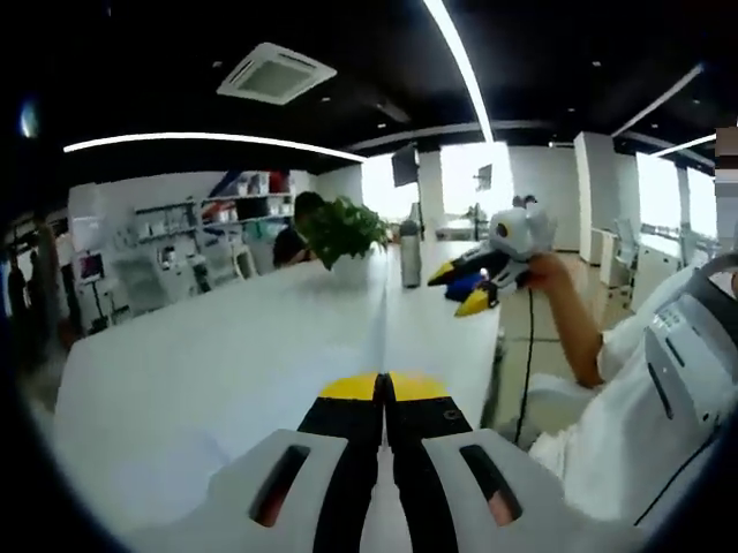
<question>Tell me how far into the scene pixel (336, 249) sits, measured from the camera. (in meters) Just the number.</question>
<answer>0.87</answer>
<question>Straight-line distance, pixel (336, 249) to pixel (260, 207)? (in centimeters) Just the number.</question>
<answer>389</answer>
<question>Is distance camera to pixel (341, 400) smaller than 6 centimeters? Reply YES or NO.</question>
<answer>NO</answer>
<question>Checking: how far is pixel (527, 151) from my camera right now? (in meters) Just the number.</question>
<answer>4.30</answer>
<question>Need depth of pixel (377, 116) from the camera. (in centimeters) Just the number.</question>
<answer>407</answer>
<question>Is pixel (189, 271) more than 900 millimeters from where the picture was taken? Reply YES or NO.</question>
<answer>YES</answer>
